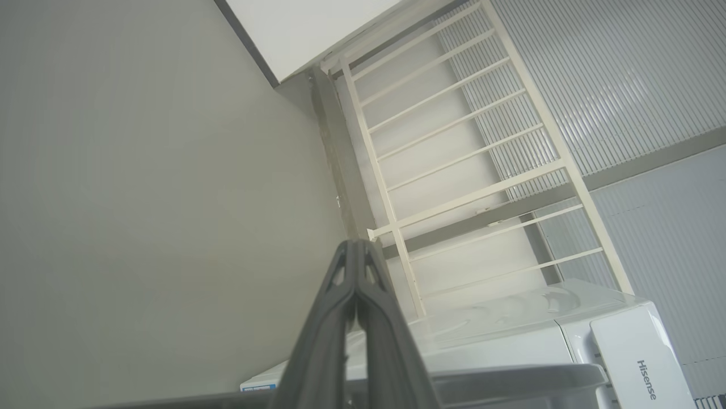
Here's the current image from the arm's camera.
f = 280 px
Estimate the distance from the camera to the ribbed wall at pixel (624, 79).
108.1 cm.
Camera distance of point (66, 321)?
42.0 cm.
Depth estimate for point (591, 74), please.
112.8 cm.
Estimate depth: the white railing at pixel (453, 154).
125.7 cm.
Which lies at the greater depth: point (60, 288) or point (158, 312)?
Point (158, 312).
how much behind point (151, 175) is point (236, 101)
39.8 cm.
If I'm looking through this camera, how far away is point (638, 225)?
104.1 cm.
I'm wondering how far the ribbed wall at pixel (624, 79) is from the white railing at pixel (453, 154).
73.8 cm.
